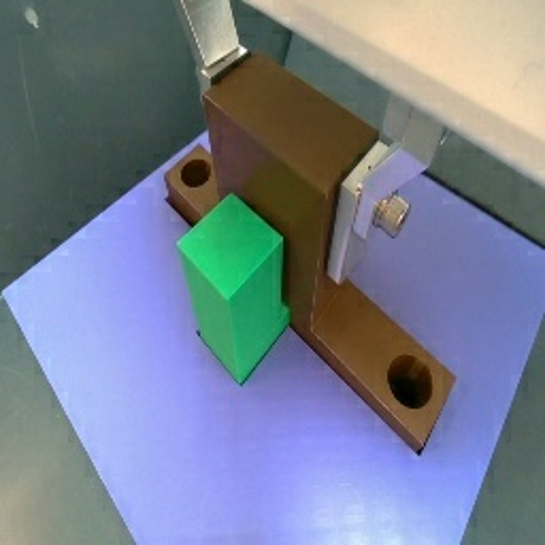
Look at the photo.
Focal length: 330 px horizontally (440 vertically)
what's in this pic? A gripper's metal fingers are on either side of a brown block with holes in its base, with a green block next to it on a bluish-purple board.
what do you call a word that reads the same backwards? It's called a palindrome.
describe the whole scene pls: A brown part with an upright middle and a low base with a round hole at each end sits on a bluish-purple board, with metal gripper fingers at its sides. A green block stands right in front of it. The surface around the board is dark grey-green, and a pale part of the gripper fills the upper right.
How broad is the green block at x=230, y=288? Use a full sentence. The real-world width of the green block at x=230, y=288 is close to 6.1cm.
